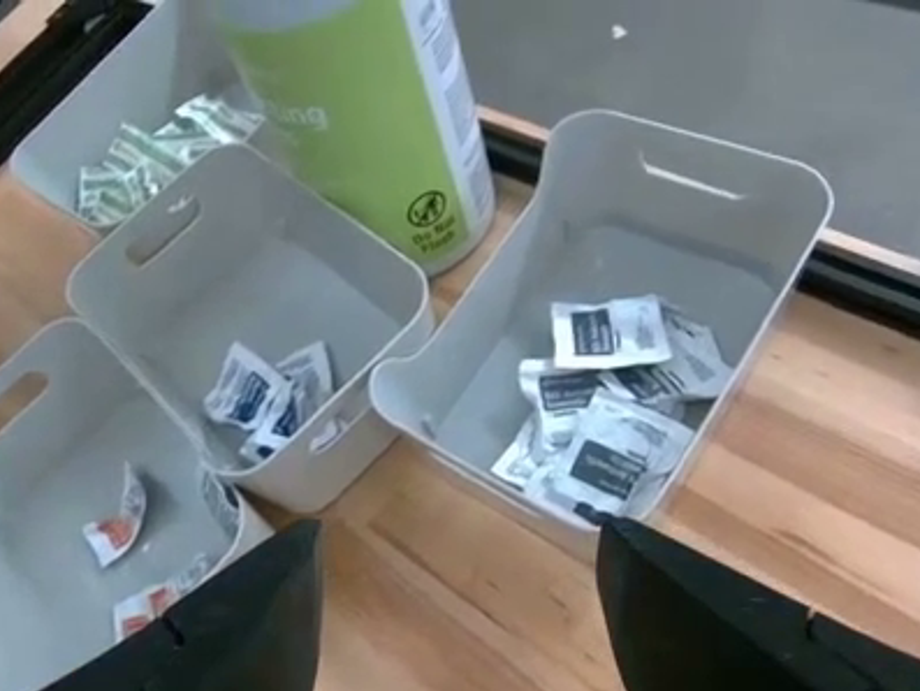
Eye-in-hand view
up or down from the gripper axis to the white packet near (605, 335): Down.
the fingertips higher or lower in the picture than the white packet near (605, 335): Lower.
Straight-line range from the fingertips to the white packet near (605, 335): 0.299m.
